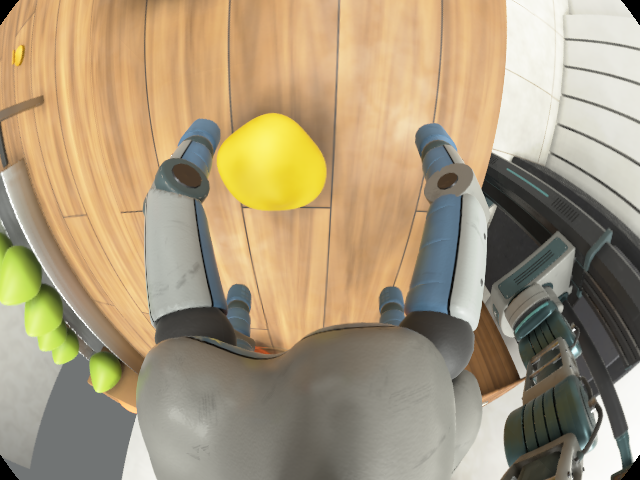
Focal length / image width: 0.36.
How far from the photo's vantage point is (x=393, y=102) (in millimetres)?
223

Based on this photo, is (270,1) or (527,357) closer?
(270,1)

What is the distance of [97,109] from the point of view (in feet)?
0.627

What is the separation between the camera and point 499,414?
1233 millimetres

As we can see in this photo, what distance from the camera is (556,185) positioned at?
2.313 feet

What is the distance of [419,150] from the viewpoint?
4.24 inches

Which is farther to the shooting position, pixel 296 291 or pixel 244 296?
pixel 296 291

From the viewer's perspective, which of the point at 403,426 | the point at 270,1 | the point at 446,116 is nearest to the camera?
the point at 403,426

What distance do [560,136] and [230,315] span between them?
1929 mm

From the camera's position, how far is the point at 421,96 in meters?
0.216

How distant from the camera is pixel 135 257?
356mm

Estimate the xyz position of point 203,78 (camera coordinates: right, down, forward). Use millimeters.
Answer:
(-135, -187, 199)

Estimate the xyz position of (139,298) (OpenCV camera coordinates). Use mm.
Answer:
(-438, 142, 432)

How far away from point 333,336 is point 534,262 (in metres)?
0.667

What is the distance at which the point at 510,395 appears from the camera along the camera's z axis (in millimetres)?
1198

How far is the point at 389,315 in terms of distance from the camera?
0.157m

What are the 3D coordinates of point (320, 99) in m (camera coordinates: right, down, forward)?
(0.001, -0.155, 0.224)

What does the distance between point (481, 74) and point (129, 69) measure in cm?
45.4

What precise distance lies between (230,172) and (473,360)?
154.9 centimetres

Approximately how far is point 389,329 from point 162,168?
0.080 meters

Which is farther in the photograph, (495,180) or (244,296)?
(495,180)

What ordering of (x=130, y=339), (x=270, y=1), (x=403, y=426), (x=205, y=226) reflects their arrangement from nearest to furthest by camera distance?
(x=403, y=426)
(x=205, y=226)
(x=270, y=1)
(x=130, y=339)

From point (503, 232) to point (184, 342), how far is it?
1.644 m
